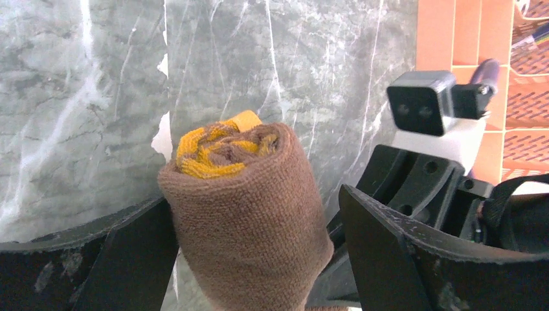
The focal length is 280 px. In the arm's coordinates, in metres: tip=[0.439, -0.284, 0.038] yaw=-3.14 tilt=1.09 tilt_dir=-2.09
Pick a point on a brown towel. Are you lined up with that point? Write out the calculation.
Brown towel: pixel (250, 223)
Spot straight below the gripper: (262, 190)
Offset right in the image ≈ -0.033 m
Offset up in the image ≈ -0.006 m
Image right, in the arm's axes = (cos(yaw), sin(yaw)) = (cos(-3.14), sin(-3.14)) = (-1.000, -0.002)
Image up, in the arm's axes = (-sin(yaw), cos(yaw)) = (0.002, -1.000)
Move = offset right × image right + offset up × image up = -0.033 × (-1.000, -0.002) + (-0.006) × (0.002, -1.000) = (0.033, 0.006) m
New position = tip + move = (0.439, -0.284) + (0.033, 0.006) = (0.472, -0.278) m
Length of the move = √(0.033² + 0.006²) = 0.034 m
Lined up (within 0.02 m)? 0.034 ≥ 0.02, so no
